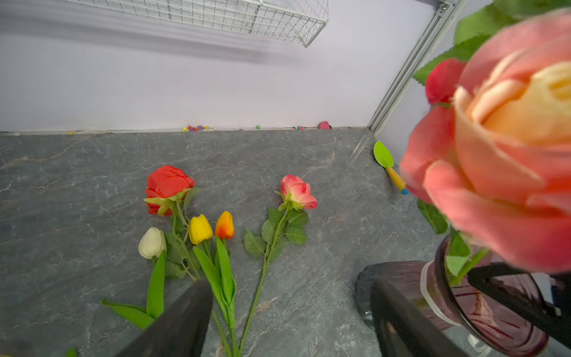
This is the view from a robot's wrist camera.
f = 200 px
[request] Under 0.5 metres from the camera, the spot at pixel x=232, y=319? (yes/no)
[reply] yes
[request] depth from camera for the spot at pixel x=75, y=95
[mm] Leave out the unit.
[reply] 405
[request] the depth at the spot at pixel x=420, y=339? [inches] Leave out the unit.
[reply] 2.3
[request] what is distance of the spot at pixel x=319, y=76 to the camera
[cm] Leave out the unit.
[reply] 57.2
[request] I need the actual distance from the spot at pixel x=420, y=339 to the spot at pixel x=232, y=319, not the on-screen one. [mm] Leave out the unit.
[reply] 291
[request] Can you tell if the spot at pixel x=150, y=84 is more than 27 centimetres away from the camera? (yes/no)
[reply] yes
